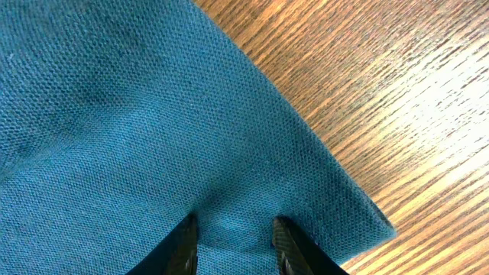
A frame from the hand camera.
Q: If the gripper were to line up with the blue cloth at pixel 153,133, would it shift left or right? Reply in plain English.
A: The blue cloth at pixel 153,133 is positioned to the gripper's left.
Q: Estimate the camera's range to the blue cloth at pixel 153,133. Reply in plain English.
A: In this image, the depth of the blue cloth at pixel 153,133 is roughly 8.8 centimetres.
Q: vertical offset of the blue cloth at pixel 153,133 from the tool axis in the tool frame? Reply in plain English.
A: On the wrist cam picture, the blue cloth at pixel 153,133 is away from where the fingers aim, vertically, by 3.6 centimetres up.
